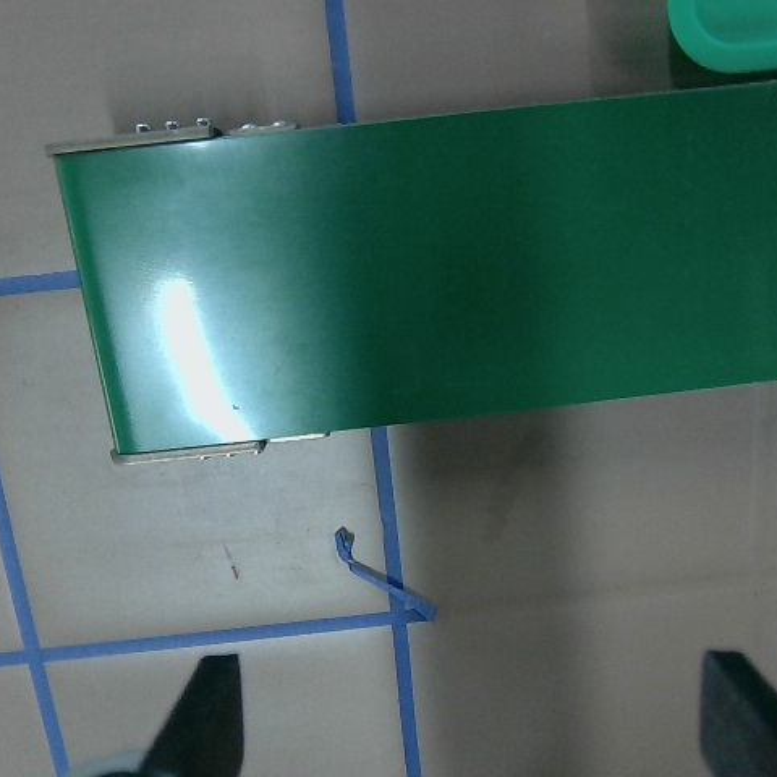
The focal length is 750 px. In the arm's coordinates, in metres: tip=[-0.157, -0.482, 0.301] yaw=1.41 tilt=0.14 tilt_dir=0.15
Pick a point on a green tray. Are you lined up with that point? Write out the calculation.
Green tray: at (734, 36)
Where the gripper would land: (422, 398)
Error right in the image ≈ 0.180 m
Error up in the image ≈ 0.189 m
Image right, in the arm's axes = (cos(yaw), sin(yaw)) = (cos(1.41), sin(1.41)) = (0.160, 0.987)
Image up, in the arm's axes = (-sin(yaw), cos(yaw)) = (-0.987, 0.160)
Move = error right × image right + error up × image up = 0.180 × (0.160, 0.987) + 0.189 × (-0.987, 0.160) = (-0.158, 0.208) m
Target = tip + move = (-0.157, -0.482) + (-0.158, 0.208) = (-0.315, -0.274) m
Distance to move = √((-0.158)² + 0.208²) = 0.261 m
Lined up (within 0.02 m)? 0.261 ≥ 0.02, so no
